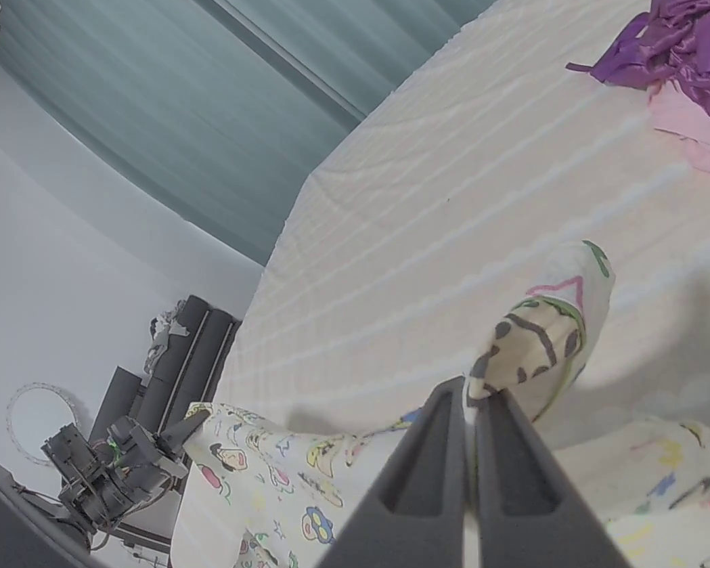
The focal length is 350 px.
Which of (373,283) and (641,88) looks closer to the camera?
(641,88)

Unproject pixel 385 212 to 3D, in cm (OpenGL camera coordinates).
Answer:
(4.9, 12.0, -58.9)

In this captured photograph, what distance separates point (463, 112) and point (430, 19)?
2.919 feet

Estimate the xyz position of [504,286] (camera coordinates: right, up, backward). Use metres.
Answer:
(0.126, -0.005, -0.285)

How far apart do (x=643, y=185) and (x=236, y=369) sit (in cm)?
93.8

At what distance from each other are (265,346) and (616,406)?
71.6 centimetres

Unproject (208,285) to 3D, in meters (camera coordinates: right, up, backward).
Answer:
(-1.021, -0.036, -2.507)

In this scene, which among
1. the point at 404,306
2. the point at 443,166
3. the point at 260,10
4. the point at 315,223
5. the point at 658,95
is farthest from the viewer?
the point at 260,10

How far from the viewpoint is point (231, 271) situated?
258.3 centimetres

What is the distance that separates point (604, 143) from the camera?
23.9 centimetres

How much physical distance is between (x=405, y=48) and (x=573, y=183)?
125.6 centimetres

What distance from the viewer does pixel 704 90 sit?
0.134 metres

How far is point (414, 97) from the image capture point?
841 millimetres

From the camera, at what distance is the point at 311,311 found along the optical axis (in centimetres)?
65.8

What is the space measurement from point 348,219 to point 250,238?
1.833 metres

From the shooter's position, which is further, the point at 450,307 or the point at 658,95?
the point at 450,307

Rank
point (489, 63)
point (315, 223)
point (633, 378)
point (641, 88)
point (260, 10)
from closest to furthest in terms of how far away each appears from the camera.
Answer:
point (633, 378)
point (641, 88)
point (489, 63)
point (315, 223)
point (260, 10)

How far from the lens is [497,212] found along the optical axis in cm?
33.4

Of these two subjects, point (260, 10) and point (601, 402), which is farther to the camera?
point (260, 10)

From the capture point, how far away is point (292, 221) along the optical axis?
1290 millimetres

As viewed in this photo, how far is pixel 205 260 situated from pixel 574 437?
2610mm

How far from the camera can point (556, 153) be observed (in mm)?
291

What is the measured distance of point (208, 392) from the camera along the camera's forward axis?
2.154m
